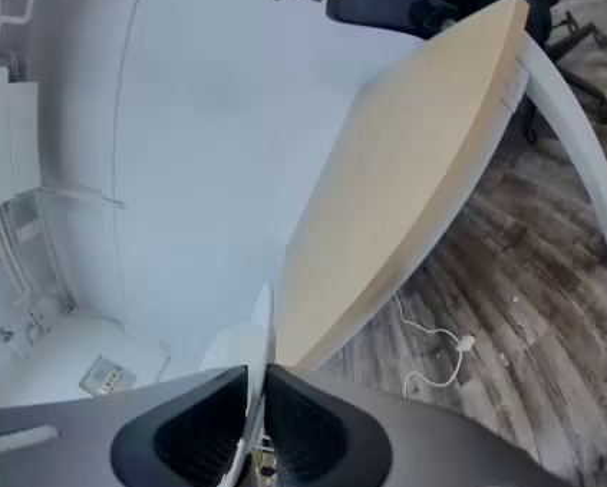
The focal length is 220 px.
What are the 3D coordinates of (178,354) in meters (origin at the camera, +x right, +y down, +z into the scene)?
(-1.466, 1.332, 2.118)

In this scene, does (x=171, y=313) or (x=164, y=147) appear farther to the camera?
(x=171, y=313)

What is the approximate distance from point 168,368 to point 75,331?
1.43 m

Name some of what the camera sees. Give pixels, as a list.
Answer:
- table (408, 186)
- plate (257, 329)

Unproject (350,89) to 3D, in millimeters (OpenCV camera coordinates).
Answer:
(248, -733, 948)

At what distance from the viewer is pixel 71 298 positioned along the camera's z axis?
1912 mm

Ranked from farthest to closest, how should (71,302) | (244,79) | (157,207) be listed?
(71,302) → (157,207) → (244,79)

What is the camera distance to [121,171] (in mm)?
1187

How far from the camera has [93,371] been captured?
1.59 metres

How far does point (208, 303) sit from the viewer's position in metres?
1.66

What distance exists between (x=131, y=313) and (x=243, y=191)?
2.05 meters

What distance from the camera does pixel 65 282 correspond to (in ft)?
5.88

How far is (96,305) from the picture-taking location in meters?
1.94

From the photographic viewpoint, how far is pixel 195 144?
3.599ft

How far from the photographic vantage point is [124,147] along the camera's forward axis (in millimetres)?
1105

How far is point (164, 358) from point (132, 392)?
3.04 metres

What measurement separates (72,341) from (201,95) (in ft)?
10.58
